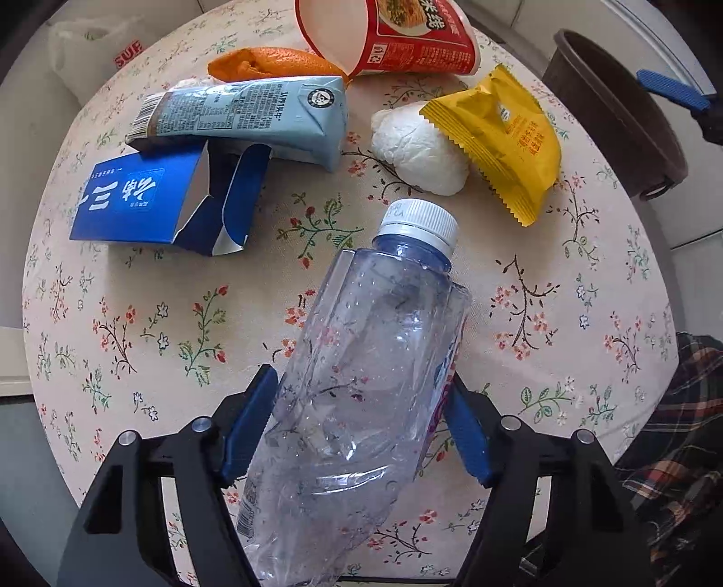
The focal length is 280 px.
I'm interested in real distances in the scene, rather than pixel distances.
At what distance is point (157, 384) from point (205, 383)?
3.8 cm

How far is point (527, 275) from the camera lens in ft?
0.44

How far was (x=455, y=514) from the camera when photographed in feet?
0.38

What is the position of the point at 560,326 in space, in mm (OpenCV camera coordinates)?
(118, 16, 129)

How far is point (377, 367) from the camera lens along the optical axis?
0.09 m

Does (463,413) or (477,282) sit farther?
(477,282)

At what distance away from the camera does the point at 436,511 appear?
0.383ft

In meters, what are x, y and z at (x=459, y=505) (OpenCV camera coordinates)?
(0.058, 0.115, 0.117)

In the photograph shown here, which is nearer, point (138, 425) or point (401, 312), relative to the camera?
point (401, 312)

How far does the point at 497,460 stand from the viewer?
0.06 meters

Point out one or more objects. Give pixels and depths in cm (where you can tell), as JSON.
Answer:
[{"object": "brown bin", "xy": [606, 108]}, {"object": "floral table", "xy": [149, 325], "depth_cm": 13.2}, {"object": "clear plastic bottle", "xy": [361, 361]}]

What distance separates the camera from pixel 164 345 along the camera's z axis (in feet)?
0.43

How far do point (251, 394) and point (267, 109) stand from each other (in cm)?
11.3

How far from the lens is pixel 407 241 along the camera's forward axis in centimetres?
9.3

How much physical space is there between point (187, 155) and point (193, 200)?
0.03 m

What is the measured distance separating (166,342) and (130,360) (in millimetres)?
37

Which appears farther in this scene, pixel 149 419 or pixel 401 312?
pixel 149 419

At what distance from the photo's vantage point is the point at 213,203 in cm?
11.2
